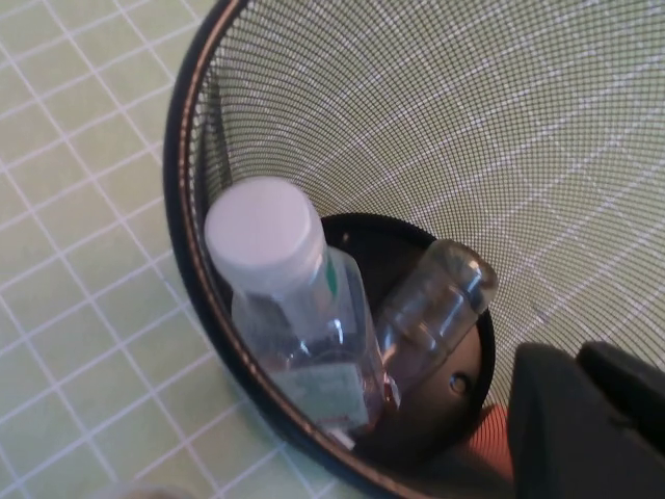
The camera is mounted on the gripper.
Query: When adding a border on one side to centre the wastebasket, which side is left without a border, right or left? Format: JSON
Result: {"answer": "left"}
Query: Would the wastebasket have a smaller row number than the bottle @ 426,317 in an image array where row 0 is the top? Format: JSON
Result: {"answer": "yes"}
